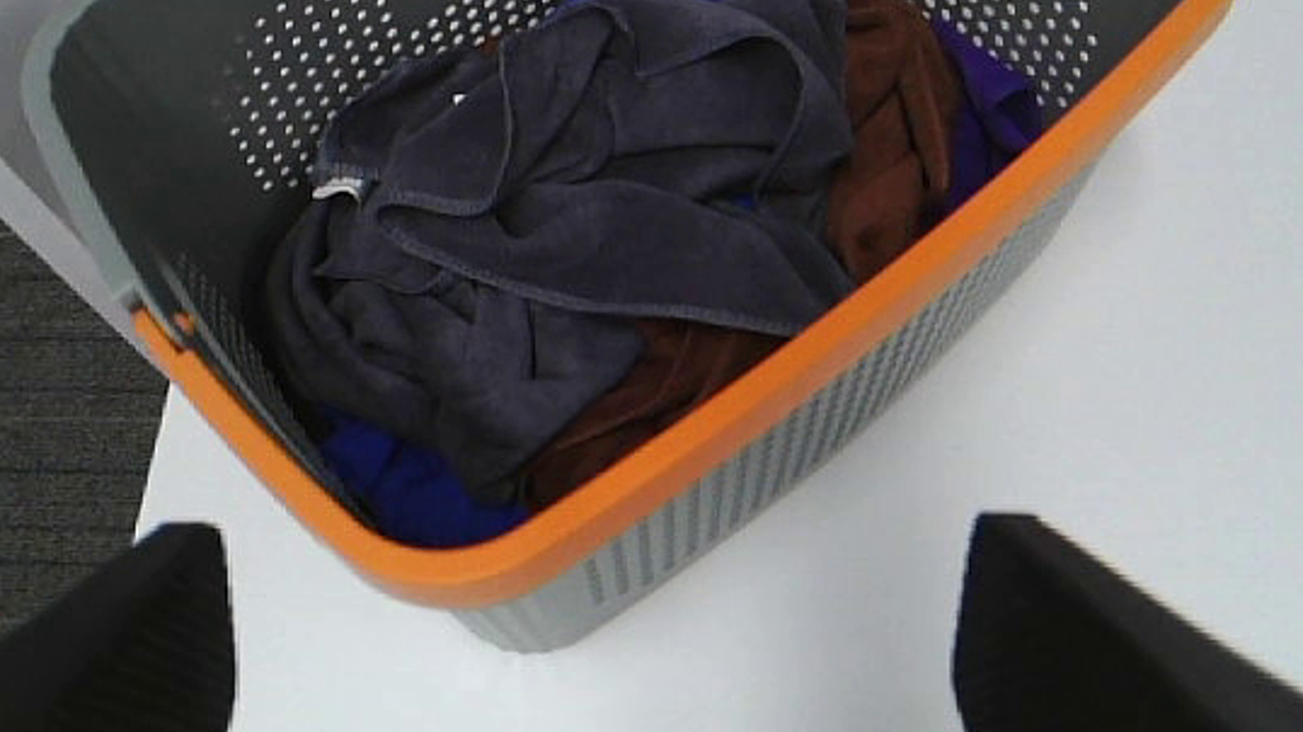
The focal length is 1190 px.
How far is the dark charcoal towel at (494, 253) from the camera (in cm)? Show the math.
True span ~ 26.5 cm
Endpoints: (281, 367), (842, 69)
Span in the image = sqrt((842 - 281)**2 + (367 - 69)**2) = 635 px
Depth = focal length * true span / span in the image = 1190 * 26.5 / 635 = 49.7 cm
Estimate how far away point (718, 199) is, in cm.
50.7
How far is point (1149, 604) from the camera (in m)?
0.099
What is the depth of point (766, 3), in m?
0.493
